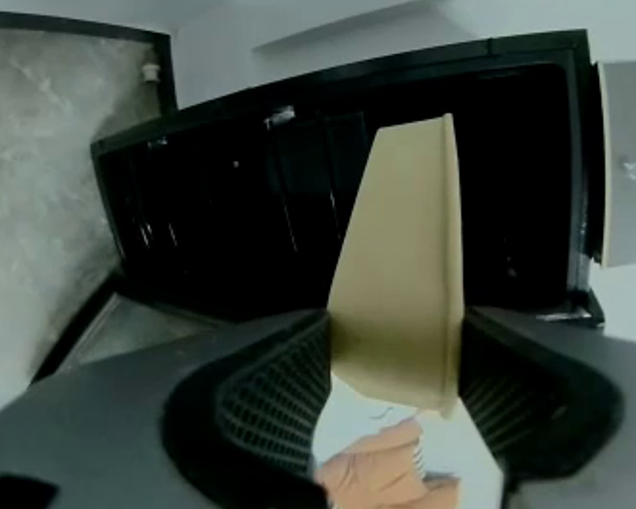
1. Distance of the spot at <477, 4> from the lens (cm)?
35.5 cm.
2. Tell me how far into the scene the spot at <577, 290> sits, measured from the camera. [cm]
29.8 cm.
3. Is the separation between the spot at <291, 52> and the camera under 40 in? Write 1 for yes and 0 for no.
1
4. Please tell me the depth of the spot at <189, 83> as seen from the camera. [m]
0.713 m.
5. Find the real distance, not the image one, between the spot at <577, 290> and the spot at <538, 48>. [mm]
312 mm.
